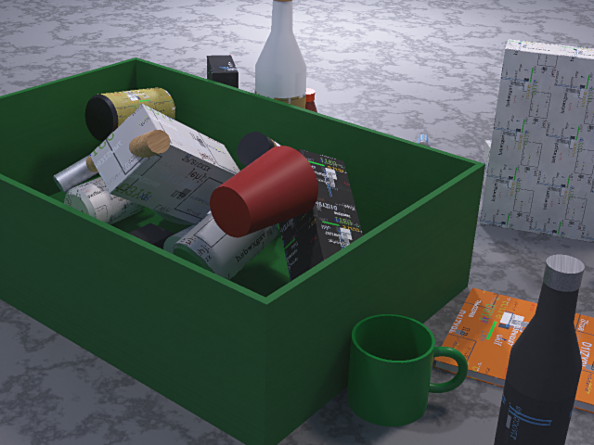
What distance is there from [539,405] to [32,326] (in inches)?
22.54

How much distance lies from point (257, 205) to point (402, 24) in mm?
1432

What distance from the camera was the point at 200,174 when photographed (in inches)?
40.45

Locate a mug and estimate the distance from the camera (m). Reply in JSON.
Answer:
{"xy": [395, 381], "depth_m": 0.843}

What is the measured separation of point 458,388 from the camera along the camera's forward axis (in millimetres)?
925

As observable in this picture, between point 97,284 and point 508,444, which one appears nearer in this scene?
point 508,444

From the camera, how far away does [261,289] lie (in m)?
1.08

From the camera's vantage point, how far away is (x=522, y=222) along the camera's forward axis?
48.86 inches

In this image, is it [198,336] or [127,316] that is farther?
[127,316]

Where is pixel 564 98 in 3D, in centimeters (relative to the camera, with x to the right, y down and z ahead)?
(35.1, -16.2, 114.6)

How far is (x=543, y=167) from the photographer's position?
3.924ft

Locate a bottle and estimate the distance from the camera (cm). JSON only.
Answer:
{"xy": [544, 363], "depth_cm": 72.0}

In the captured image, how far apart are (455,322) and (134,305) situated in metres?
0.38

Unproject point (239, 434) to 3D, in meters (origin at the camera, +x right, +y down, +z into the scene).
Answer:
(-0.055, 0.203, 0.839)

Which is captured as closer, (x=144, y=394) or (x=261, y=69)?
(x=144, y=394)

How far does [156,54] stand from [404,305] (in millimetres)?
1151

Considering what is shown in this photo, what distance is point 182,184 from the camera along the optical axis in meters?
1.02

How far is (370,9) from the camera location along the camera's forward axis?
2348 mm

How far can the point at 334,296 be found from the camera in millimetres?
838
